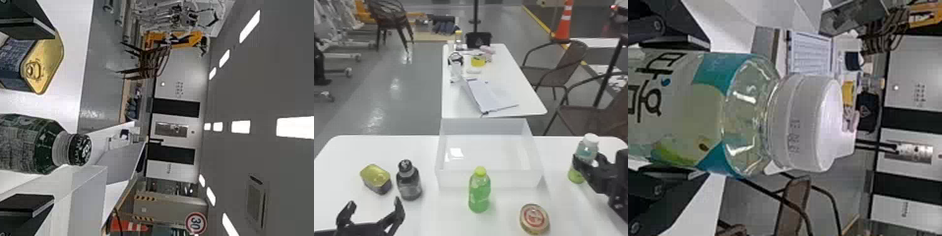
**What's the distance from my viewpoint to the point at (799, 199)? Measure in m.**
1.75

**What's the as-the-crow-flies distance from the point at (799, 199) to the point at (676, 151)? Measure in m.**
1.69

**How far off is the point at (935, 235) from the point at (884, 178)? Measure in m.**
2.00

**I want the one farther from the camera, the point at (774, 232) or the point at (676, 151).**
point at (774, 232)

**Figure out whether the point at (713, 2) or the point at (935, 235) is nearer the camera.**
point at (713, 2)

